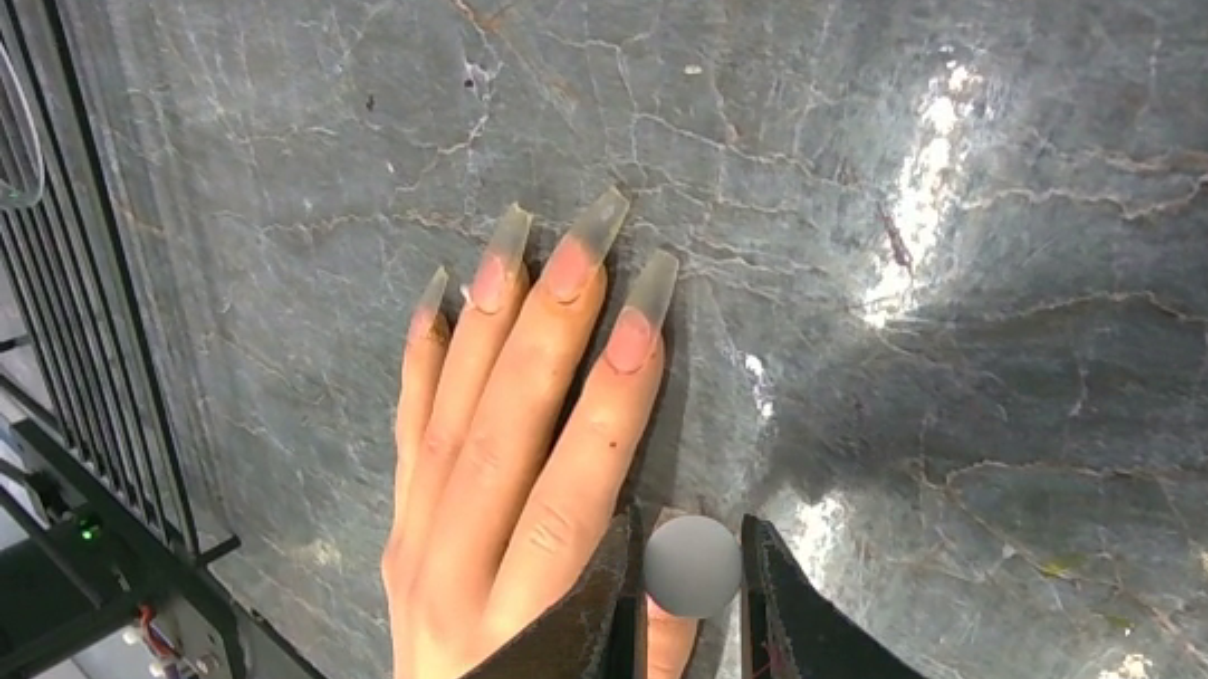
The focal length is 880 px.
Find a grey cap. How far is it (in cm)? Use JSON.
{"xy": [693, 552], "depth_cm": 13.3}
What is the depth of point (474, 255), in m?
0.186
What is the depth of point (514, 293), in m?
0.171
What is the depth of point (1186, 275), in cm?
10.6
